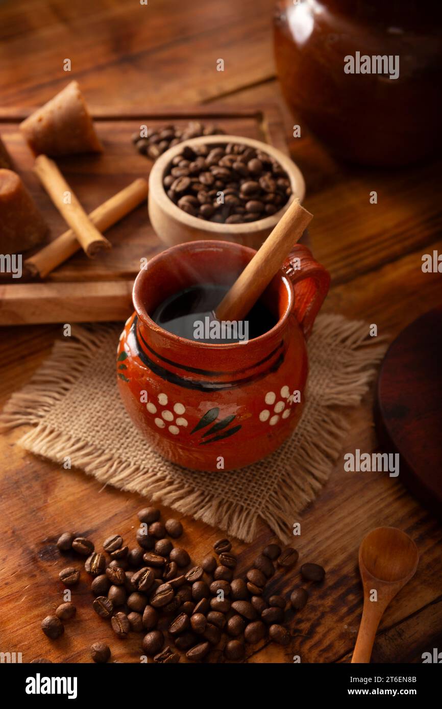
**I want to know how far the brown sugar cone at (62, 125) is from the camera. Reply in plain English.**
Its depth is about 62.6 cm.

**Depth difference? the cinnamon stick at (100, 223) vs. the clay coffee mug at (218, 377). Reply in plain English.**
Depth difference is 12.2 cm.

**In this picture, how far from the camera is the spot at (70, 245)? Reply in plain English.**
It's roughly 58.5 cm from the lens.

